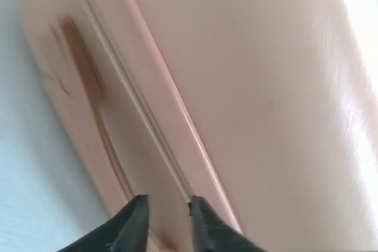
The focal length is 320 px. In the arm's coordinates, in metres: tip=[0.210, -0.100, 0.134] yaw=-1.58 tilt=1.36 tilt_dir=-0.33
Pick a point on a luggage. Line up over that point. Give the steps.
Luggage: pixel (259, 91)
Spot straight below the gripper: (20, 223)
Gap right in the picture ≈ 0.023 m
Gap up in the picture ≈ 0.057 m
Picture right, in the arm's axes = (cos(yaw), sin(yaw)) = (cos(-1.58), sin(-1.58)) = (-0.009, -1.000)
Picture up, in the arm's axes = (-sin(yaw), cos(yaw)) = (1.000, -0.009)
Move = gap right * picture right + gap up * picture up = 0.023 * (-0.009, -1.000) + 0.057 * (1.000, -0.009) = (0.057, -0.024) m
Goal = tip + move = (0.210, -0.100) + (0.057, -0.024) = (0.267, -0.124) m
Length of the move = sqrt(0.057^2 + (-0.024)^2) = 0.062 m
Already lined up (within 0.02 m)? 0.062 >= 0.02, so no
